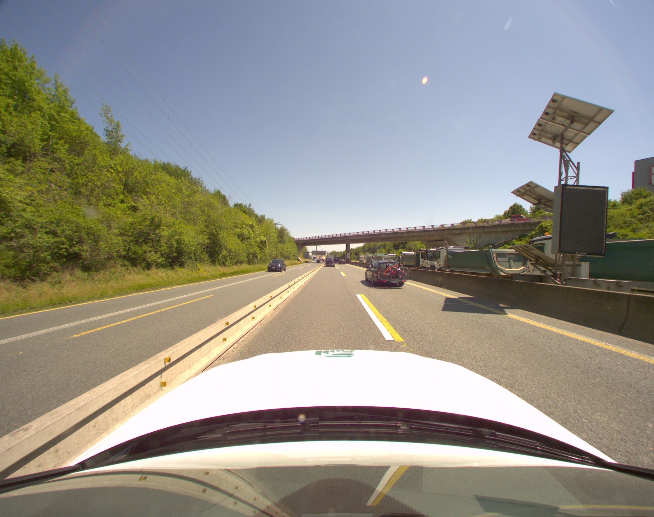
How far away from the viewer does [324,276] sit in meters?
22.0

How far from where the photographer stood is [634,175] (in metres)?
58.6

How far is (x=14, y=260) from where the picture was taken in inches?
403

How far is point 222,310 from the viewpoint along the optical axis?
7406 millimetres

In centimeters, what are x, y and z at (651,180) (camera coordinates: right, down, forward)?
(7165, -1682, 5481)

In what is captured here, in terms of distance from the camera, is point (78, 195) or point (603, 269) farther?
point (78, 195)

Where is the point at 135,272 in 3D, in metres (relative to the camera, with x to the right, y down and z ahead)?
(-12.93, 1.02, 16.15)

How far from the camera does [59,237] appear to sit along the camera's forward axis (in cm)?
1189

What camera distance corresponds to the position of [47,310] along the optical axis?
7.85m

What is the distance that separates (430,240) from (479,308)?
65.5m

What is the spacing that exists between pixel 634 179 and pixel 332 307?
91189 mm

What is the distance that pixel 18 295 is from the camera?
29.3 feet

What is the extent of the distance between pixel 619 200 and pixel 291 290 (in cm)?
6552

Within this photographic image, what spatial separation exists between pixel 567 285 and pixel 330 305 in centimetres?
640

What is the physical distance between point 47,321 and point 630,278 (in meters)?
17.0

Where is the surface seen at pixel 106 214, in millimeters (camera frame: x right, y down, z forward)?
(-14359, -2702, 15596)

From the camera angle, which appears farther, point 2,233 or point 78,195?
point 78,195

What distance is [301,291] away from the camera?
1155 cm

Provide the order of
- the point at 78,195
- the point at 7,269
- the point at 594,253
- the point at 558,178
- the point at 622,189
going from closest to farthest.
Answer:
the point at 594,253 → the point at 558,178 → the point at 7,269 → the point at 78,195 → the point at 622,189

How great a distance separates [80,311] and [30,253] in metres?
6.45

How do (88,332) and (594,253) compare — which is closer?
(88,332)

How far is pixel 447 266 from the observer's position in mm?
20568

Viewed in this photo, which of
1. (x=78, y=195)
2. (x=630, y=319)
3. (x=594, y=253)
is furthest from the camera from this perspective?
(x=78, y=195)
